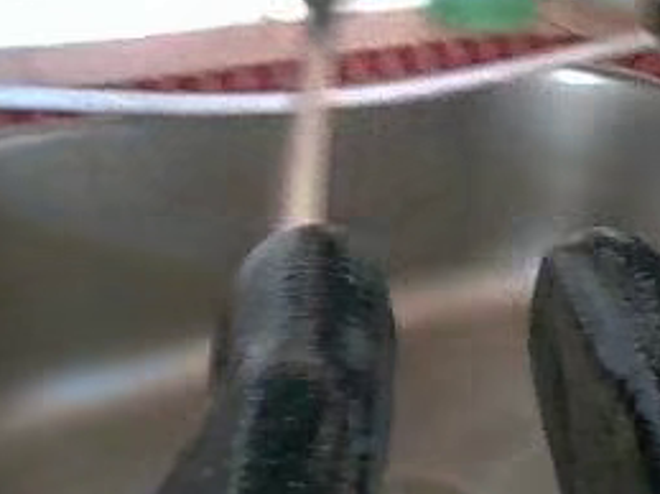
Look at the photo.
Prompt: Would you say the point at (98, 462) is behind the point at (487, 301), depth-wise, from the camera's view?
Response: No.

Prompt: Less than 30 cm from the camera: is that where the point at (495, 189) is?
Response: No.

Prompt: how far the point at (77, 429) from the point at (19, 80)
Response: 16.3 cm.

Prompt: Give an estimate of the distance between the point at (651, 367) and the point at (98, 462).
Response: 42.8 cm.

